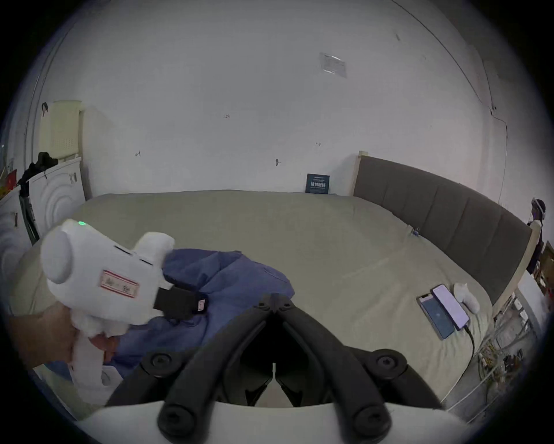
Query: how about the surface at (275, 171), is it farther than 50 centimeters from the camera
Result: Yep
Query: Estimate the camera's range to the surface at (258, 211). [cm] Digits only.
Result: 69.4
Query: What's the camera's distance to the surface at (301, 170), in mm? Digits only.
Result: 1074
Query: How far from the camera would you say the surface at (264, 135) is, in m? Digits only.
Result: 0.934
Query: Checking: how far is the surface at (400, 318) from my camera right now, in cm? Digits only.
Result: 24.9
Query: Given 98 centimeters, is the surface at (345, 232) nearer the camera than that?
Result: Yep
